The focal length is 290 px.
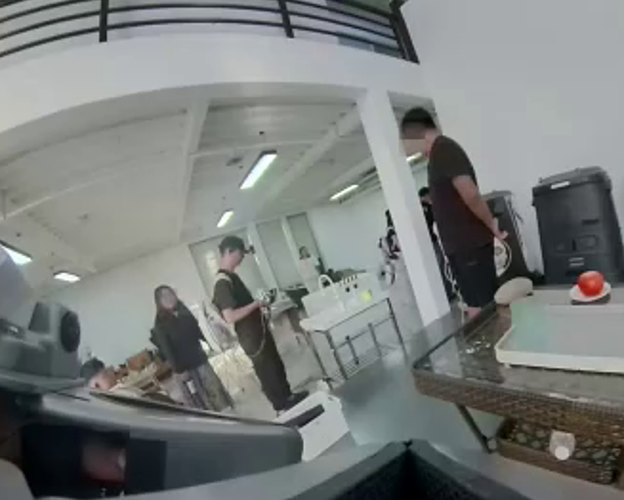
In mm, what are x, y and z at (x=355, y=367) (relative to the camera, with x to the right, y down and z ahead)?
(346, 1015, 2366)

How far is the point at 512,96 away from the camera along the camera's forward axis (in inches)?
85.11

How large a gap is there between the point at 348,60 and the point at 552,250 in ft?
7.796

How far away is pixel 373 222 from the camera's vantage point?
228.07 inches

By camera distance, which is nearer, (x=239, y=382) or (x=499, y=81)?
(x=499, y=81)

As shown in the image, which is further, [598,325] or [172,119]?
[172,119]

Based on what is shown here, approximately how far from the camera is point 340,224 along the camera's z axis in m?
5.785

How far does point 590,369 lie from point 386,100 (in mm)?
2862

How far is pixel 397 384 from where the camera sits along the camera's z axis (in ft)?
6.026

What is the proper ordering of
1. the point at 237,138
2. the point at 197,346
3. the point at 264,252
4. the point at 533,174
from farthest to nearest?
the point at 264,252
the point at 237,138
the point at 197,346
the point at 533,174

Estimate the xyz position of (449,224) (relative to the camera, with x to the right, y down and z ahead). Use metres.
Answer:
(0.752, -0.165, 1.500)

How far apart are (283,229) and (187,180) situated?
2.497 meters

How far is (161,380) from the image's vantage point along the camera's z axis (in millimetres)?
4751

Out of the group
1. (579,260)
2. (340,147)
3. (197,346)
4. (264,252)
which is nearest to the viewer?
(579,260)

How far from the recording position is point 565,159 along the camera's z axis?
1.850 meters

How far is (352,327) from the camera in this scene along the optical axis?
2264 millimetres

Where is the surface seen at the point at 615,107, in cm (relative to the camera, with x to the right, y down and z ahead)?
(222.6, -130.0, 140.4)

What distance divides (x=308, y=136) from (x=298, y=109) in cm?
81.3

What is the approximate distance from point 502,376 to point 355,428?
1361 mm

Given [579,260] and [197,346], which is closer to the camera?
[579,260]

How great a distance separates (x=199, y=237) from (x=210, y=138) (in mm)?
3109

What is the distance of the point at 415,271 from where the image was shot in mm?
2692

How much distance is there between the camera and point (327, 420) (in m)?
1.374
